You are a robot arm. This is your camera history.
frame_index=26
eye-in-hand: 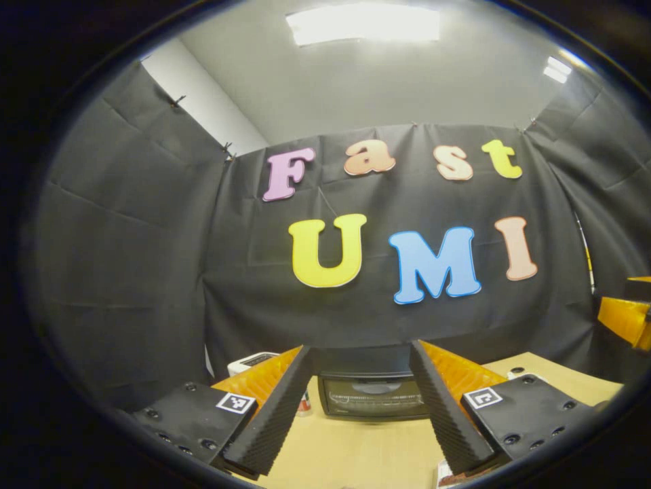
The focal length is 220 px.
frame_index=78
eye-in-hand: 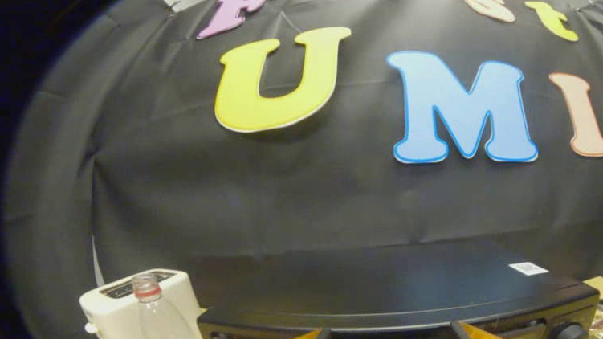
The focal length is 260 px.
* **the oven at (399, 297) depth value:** 0.171 m.
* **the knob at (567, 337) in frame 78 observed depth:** 0.069 m.
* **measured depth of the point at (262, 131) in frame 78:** 0.572 m.
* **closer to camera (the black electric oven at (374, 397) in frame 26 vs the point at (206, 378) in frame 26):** The black electric oven at (374, 397) in frame 26.
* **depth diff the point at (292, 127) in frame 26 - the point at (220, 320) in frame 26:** 1.351 m.
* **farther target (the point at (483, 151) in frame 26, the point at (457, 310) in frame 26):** The point at (483, 151) in frame 26.
